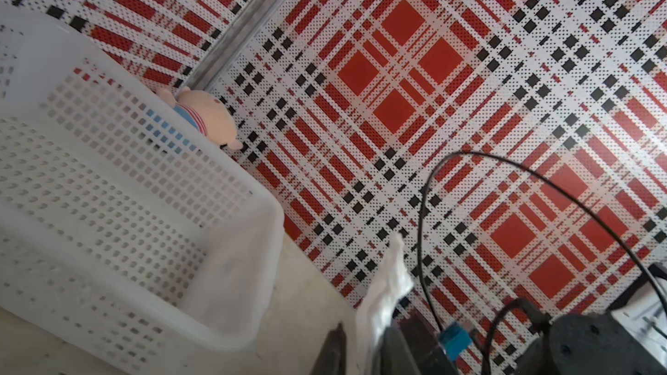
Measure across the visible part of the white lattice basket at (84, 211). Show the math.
True size ≈ 26.3 cm
Edges: (7, 309), (130, 74)
Size in the image = sqrt((130 - 7)^2 + (309 - 74)^2) = 265 px
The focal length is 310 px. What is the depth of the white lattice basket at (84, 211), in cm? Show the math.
Distance from the camera = focal length * true size / size in the image = 310 * 26.3 / 265 = 30.8 cm
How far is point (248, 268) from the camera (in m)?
0.343
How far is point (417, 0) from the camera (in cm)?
67.3
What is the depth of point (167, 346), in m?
0.245
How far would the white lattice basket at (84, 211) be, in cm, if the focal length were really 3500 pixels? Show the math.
Distance from the camera = focal length * true size / size in the image = 3500 * 26.3 / 265 = 347.4 cm
